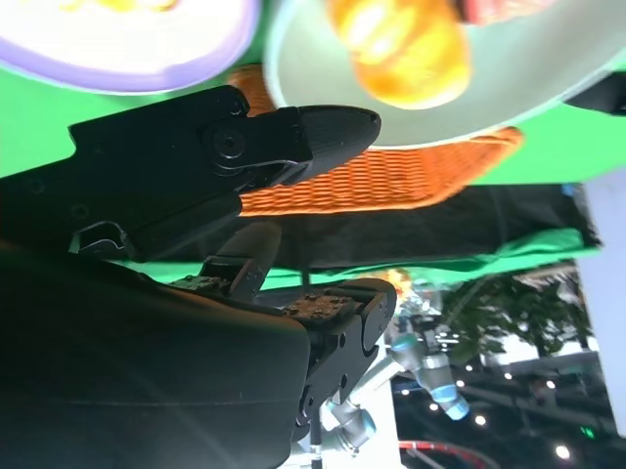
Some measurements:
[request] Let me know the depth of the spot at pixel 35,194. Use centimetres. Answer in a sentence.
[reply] The spot at pixel 35,194 lies at roughly 6.1 cm from the camera.
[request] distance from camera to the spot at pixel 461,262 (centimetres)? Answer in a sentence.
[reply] The camera is separated from the spot at pixel 461,262 by 101.8 cm.
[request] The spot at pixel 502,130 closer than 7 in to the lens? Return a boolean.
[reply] False
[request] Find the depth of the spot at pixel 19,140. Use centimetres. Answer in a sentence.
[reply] The estimated depth of the spot at pixel 19,140 from the camera is 37.1 cm.
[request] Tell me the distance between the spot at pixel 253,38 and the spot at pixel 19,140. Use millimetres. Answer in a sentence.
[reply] The distance separating the spot at pixel 253,38 and the spot at pixel 19,140 is roughly 267 mm.
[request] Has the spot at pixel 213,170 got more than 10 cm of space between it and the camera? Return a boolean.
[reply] False
